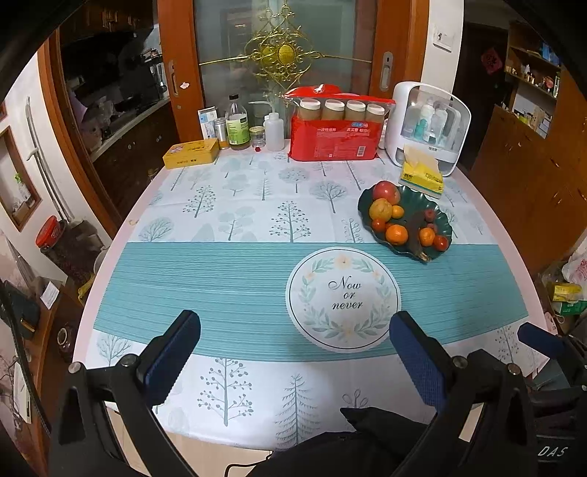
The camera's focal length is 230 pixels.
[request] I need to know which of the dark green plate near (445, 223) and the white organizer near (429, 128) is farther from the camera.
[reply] The white organizer is the farther one.
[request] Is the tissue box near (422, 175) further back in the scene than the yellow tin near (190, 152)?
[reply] No
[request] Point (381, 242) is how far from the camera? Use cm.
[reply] Looks like 44.9 cm.
